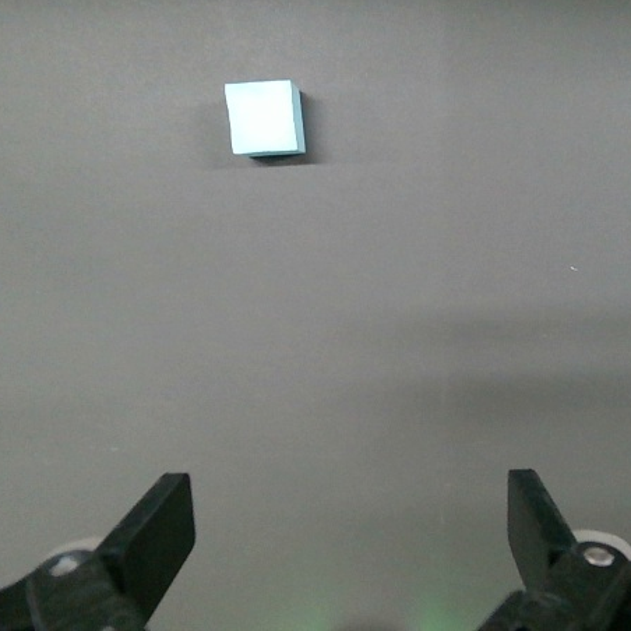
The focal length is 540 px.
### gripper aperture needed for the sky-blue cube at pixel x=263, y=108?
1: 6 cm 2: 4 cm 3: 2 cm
1: 6 cm

